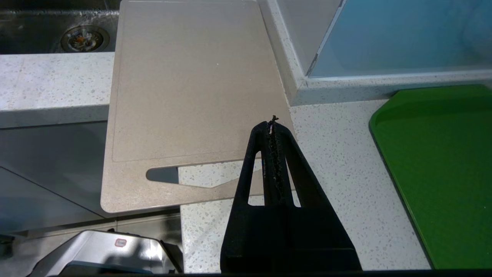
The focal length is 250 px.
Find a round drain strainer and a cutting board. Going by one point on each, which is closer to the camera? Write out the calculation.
Round drain strainer: pixel (86, 39), depth ≈ 63.7 cm
Cutting board: pixel (197, 89), depth ≈ 35.6 cm
Comparison: 35.6 < 63.7
Answer: cutting board
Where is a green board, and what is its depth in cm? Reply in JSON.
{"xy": [431, 125], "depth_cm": 39.6}
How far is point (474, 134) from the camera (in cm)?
39.6
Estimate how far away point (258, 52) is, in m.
0.408
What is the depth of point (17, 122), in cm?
33.0
